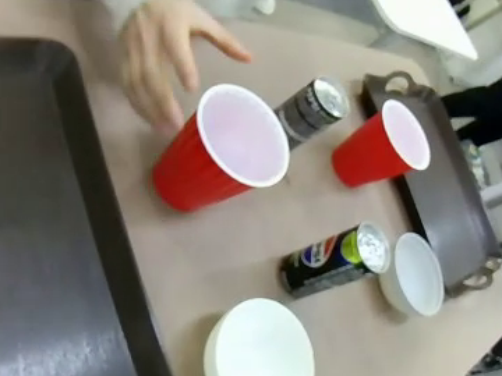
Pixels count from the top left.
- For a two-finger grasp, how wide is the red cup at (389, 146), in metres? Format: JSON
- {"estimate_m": 0.080}
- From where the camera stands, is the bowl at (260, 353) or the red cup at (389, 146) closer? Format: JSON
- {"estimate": "bowl"}
